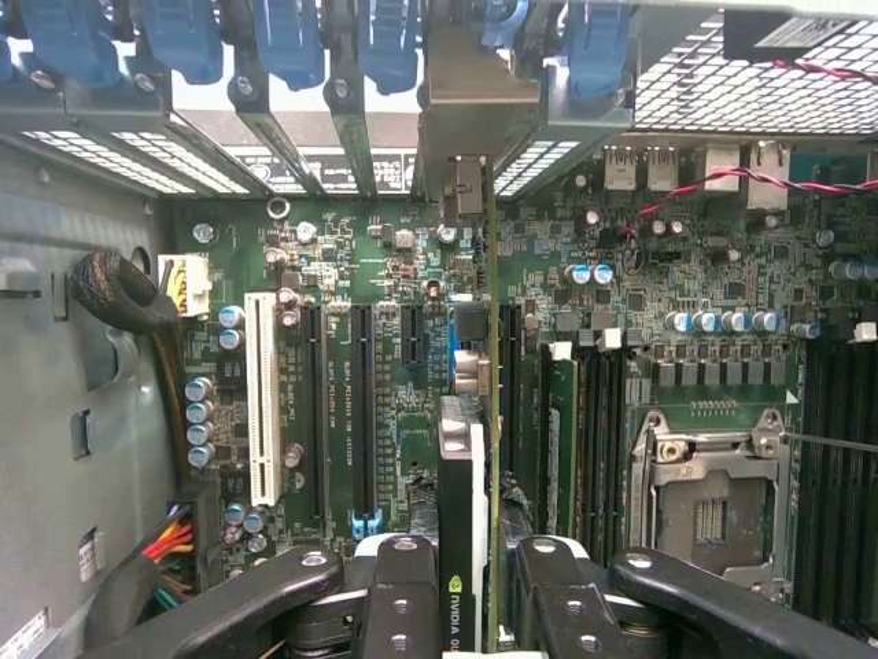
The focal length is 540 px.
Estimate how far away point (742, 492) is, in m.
0.245
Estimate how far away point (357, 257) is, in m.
0.226
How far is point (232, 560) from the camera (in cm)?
23.0
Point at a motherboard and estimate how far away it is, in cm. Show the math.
Location: (660, 330)
Endpoints: (186, 357), (805, 384)
Apparent span = sqrt((805 - 186)^2 + (384 - 357)^2) = 620 px
Real span: about 27.4 cm
Distance from the camera = focal length * real span / apparent span = 540 * 27.4 / 620 = 23.9 cm
